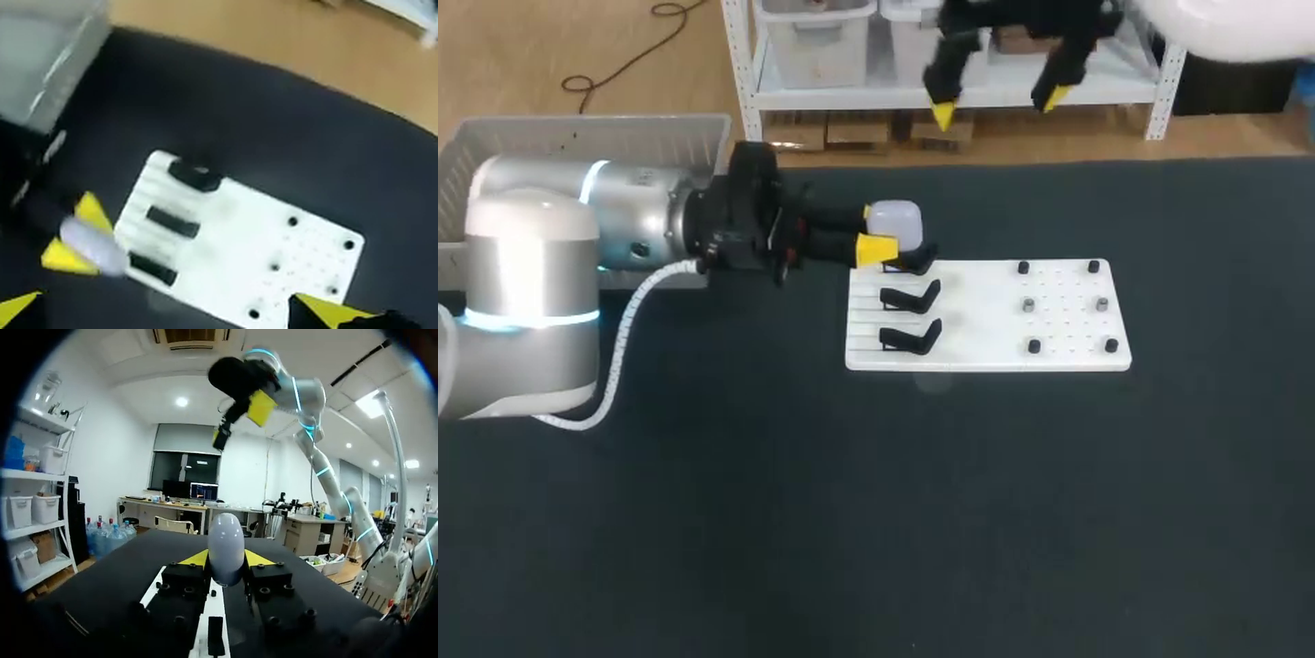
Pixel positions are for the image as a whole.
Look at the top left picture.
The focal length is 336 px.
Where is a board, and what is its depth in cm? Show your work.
Pixel: (248, 258)
Opposite edges: (207, 314), (259, 191)
Size in the image = sqrt((259 - 207)**2 + (314 - 191)**2) = 134 px
Real size ~ 16.1 cm
Distance from the camera = focal length * real size / size in the image = 336 * 16.1 / 134 = 40.4 cm
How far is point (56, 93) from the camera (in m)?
0.441
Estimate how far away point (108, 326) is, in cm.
38.3
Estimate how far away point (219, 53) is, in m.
0.481
